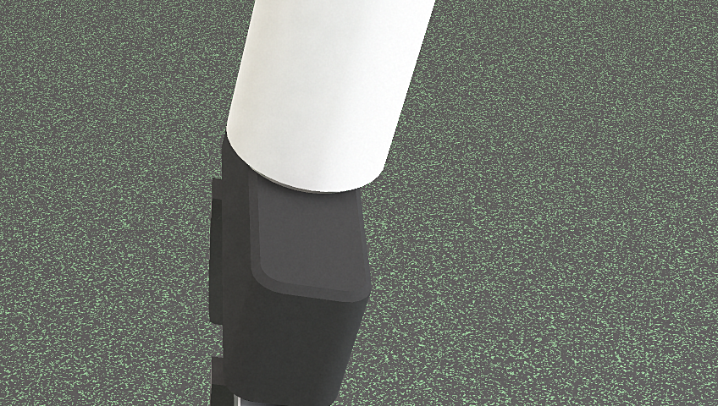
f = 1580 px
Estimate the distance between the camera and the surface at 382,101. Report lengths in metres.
Somewhere near 0.39 metres.
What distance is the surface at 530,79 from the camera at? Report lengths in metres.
Looks like 1.92 metres.
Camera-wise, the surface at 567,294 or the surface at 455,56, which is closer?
The surface at 567,294 sits closer.
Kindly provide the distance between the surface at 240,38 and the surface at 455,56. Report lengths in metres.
That's roughly 0.29 metres.
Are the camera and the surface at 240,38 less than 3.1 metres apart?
yes
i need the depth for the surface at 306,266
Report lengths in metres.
It's about 0.38 metres away.
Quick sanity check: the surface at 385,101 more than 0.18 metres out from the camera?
yes
